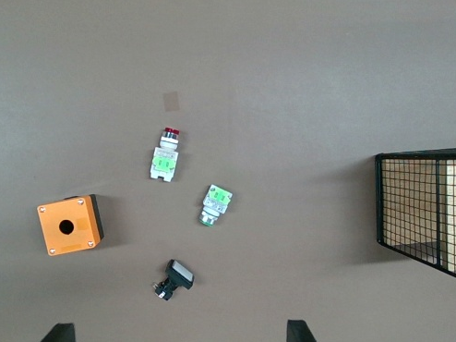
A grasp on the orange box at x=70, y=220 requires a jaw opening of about 0.083 metres.
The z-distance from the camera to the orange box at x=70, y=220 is 0.528 metres.
